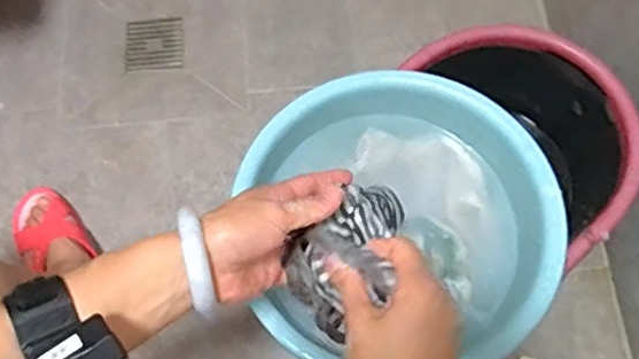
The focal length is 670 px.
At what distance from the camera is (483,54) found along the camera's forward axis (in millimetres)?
831

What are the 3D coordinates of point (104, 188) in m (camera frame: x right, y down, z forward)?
(-0.318, 0.014, 0.969)

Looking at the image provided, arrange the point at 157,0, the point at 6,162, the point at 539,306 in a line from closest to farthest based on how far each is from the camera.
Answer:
the point at 539,306 → the point at 6,162 → the point at 157,0

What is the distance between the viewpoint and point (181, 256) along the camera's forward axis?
42.3cm

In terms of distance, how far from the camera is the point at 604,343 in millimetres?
888

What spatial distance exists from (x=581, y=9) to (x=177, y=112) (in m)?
0.584

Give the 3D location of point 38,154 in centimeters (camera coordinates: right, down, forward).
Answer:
(-43.5, -3.8, 99.8)

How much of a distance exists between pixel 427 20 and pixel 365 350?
77.9 cm

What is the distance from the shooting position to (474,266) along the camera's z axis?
639mm

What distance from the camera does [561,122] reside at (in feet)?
2.730

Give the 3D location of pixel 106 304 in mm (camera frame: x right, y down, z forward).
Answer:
(-130, 76, 401)

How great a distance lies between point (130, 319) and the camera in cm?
40.7

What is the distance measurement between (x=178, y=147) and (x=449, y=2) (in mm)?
491

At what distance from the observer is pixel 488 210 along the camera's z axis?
2.169 feet

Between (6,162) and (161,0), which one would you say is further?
(161,0)

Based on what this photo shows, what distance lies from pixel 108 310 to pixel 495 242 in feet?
1.238

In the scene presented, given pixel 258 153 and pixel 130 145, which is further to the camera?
pixel 130 145

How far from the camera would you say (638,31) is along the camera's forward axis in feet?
2.583

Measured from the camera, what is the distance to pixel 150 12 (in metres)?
1.090

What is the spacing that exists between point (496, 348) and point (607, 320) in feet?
1.255

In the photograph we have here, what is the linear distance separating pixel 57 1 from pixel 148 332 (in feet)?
2.748

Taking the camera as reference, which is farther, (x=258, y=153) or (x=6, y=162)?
(x=6, y=162)

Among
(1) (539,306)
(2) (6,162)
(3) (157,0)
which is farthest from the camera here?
(3) (157,0)
